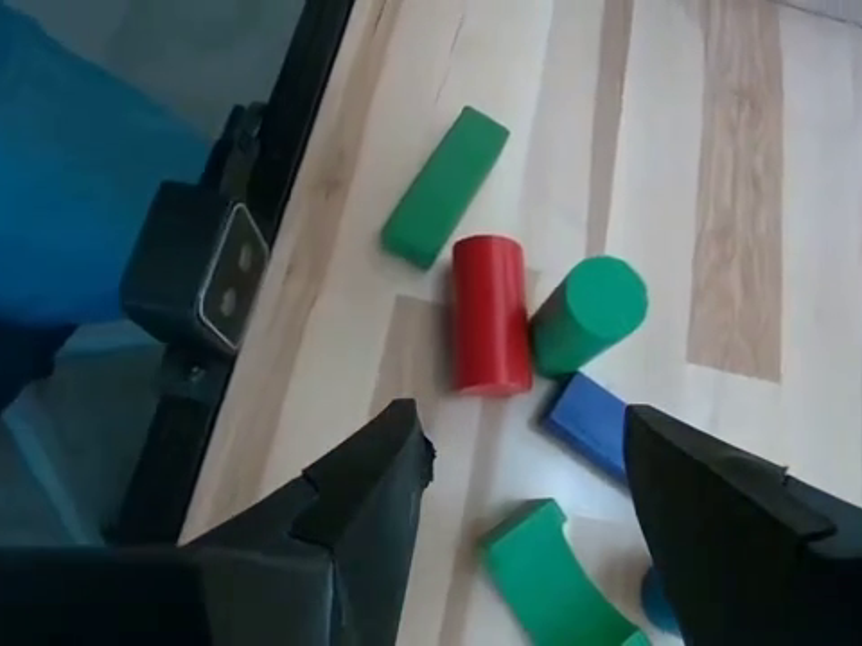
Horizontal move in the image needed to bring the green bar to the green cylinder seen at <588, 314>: right.
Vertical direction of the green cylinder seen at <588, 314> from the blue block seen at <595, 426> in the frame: up
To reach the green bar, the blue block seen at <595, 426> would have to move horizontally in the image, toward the left.
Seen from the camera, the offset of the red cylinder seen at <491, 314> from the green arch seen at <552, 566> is 22 millimeters to the left, 91 millimeters up and 9 millimeters forward.
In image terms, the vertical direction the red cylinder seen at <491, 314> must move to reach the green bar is up.
